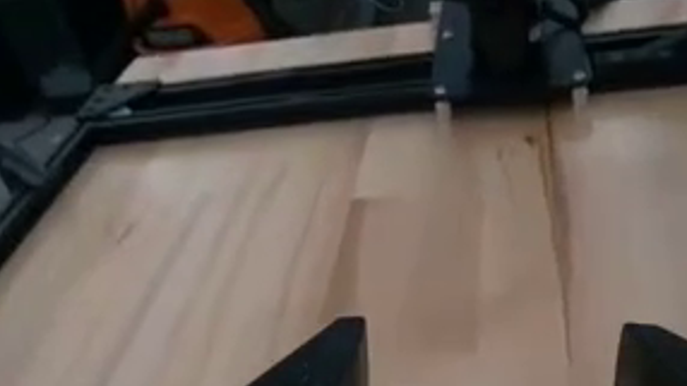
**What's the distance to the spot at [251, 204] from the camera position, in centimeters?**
Approximately 57.3 centimeters

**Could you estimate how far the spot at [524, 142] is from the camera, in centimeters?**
Approximately 55.1 centimeters

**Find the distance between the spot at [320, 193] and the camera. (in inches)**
Approximately 22.1 inches

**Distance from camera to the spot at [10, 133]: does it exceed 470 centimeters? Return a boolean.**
False

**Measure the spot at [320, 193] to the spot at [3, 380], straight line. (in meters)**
Approximately 0.231 meters

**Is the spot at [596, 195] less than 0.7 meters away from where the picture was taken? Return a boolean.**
True

